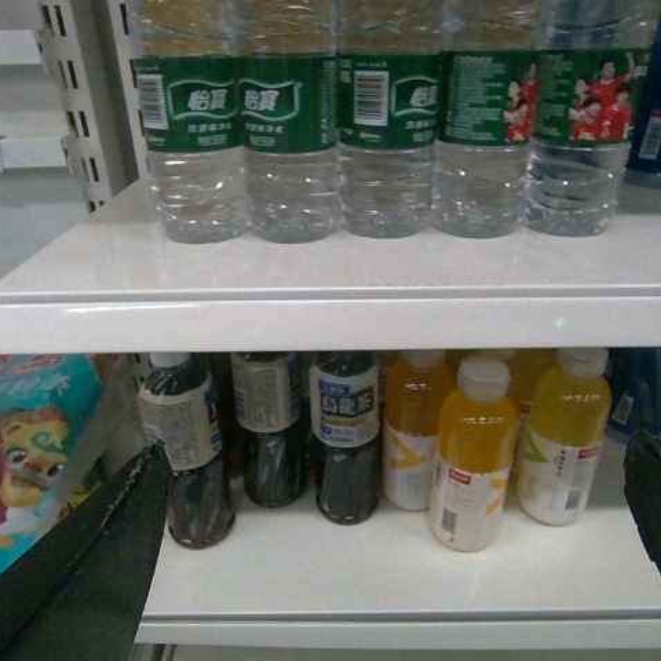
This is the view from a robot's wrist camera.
> Any idea how wide the yellow drink bottles is (cm)? Number only.
6.3
